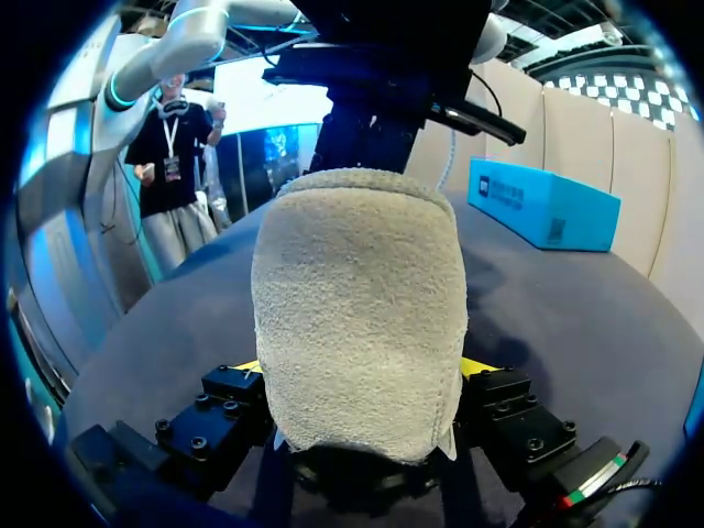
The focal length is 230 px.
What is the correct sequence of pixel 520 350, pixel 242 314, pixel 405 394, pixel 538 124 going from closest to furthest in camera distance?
pixel 405 394 < pixel 520 350 < pixel 242 314 < pixel 538 124

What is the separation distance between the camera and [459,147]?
1.52 metres

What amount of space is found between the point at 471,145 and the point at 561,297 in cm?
172.1

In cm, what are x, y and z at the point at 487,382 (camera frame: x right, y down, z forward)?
(4.6, 4.3, 7.3)

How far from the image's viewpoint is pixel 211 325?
0.610 ft

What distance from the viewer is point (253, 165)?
1.63 m

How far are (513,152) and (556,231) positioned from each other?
1.72 metres

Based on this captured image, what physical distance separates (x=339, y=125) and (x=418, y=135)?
1.84 meters

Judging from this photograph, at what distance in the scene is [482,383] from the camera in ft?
0.24

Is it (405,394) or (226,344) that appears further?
(226,344)

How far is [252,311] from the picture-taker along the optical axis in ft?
0.69

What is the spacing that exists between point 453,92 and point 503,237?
382 millimetres

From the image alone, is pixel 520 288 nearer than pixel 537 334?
No

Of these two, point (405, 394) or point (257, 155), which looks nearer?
point (405, 394)

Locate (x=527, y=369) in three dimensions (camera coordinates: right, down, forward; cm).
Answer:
(12.3, 7.6, 13.6)

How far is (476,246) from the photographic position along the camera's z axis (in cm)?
34.3

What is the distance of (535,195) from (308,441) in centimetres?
46.8

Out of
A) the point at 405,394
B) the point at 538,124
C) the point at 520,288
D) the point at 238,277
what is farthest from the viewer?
the point at 538,124

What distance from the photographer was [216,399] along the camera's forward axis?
60 mm

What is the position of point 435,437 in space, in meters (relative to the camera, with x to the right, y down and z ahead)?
(0.020, 0.050, 0.055)

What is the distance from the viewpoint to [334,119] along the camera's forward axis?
0.09 meters

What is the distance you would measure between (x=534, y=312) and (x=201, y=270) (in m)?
0.44

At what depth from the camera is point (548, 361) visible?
137mm
